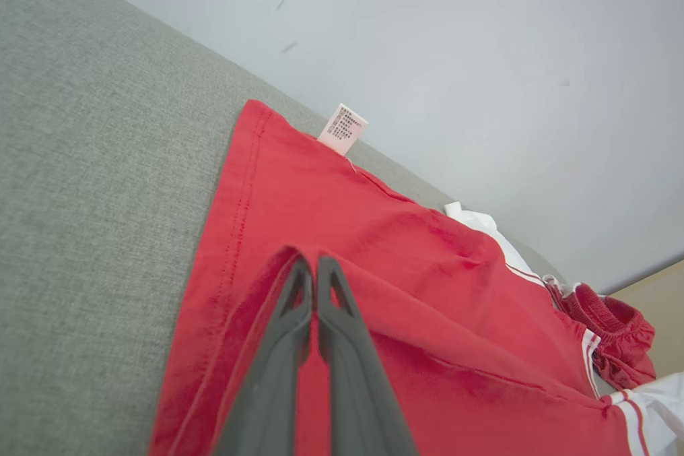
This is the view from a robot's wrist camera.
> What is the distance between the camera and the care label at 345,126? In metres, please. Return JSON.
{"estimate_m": 0.229}
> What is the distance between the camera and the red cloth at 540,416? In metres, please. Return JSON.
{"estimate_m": 0.212}
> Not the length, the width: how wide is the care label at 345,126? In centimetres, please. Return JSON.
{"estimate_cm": 2.3}
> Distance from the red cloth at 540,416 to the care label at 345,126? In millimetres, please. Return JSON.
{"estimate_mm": 235}
